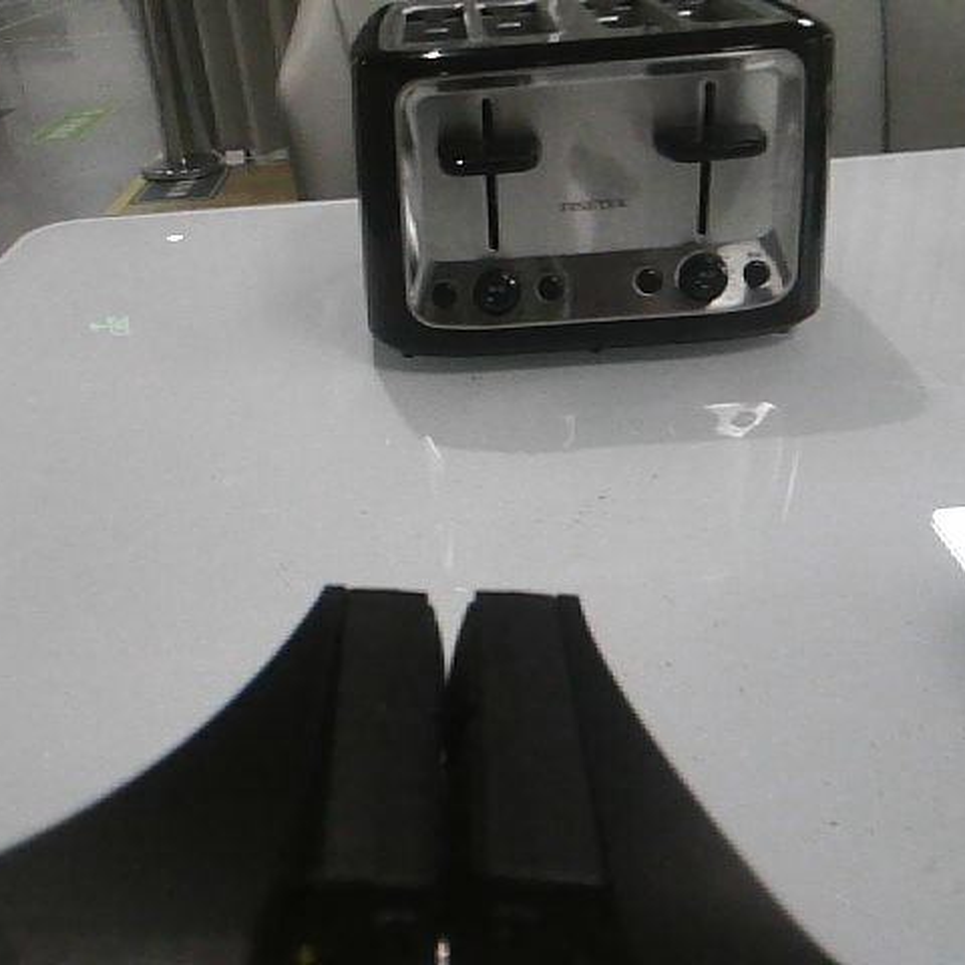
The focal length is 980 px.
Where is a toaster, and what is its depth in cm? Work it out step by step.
Pixel: (592, 171)
Endpoints: (358, 177), (825, 177)
Size in pixels = 825 - 358 = 467 px
Actual size: about 25.0 cm
Distance = focal length * actual size / size in pixels = 980 * 25.0 / 467 = 52.5 cm
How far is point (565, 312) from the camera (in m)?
0.554
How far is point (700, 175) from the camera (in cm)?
52.4
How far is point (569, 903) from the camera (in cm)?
7.0
